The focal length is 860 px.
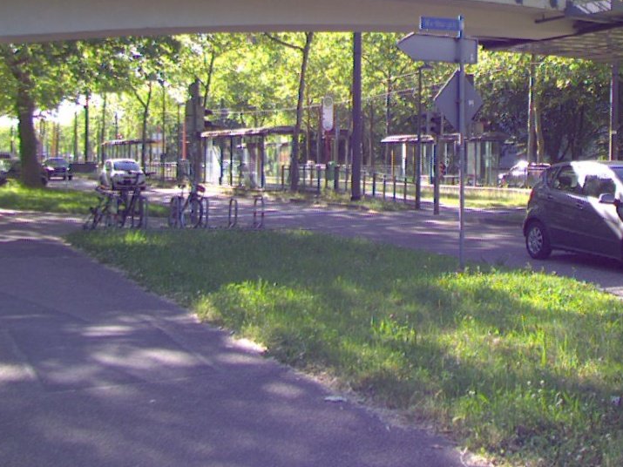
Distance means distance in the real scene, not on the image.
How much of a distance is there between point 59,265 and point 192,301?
134 inches

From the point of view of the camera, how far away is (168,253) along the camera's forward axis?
11.7 metres

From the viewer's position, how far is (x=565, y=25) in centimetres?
2357

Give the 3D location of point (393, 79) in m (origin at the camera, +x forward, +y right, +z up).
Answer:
(62.32, 6.03, 10.81)

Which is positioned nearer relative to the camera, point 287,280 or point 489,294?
point 489,294

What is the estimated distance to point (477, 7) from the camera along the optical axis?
863 inches

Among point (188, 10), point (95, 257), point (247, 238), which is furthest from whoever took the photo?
point (188, 10)

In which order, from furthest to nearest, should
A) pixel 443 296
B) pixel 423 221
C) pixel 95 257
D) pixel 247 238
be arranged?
pixel 423 221 → pixel 247 238 → pixel 95 257 → pixel 443 296

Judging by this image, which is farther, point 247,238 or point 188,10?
point 188,10

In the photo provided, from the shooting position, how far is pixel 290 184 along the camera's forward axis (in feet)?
116

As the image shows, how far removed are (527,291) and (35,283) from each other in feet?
17.7

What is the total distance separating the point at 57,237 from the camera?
15.3 m

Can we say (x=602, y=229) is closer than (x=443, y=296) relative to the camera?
No

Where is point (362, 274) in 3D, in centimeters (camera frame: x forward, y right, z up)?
(1015, 62, -45)

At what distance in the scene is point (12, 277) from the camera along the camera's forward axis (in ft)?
34.1

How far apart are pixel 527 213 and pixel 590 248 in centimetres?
164

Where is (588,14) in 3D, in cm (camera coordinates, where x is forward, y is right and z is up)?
(2197, 731, 554)

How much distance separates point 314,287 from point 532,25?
52.9ft

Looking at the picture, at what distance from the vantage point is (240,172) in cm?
3945

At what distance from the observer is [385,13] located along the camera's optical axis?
20514 mm

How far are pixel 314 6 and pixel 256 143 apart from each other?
1906cm

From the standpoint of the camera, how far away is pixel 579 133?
7214 cm

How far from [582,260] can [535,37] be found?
1385 cm
